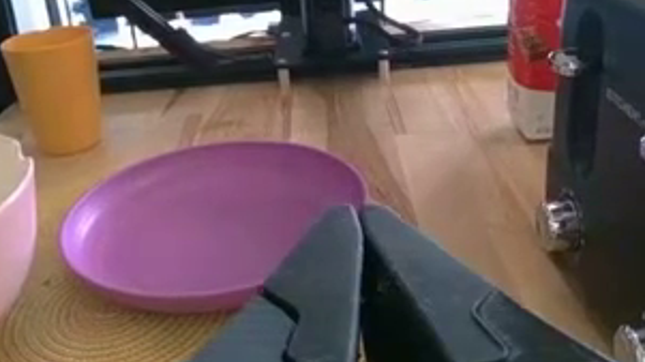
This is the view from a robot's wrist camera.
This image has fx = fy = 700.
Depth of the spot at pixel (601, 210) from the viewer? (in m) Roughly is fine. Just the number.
0.34
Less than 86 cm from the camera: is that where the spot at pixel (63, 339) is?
Yes.
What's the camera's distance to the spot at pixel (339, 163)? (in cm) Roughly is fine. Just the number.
49
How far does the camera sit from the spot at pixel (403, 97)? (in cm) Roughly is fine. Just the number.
68
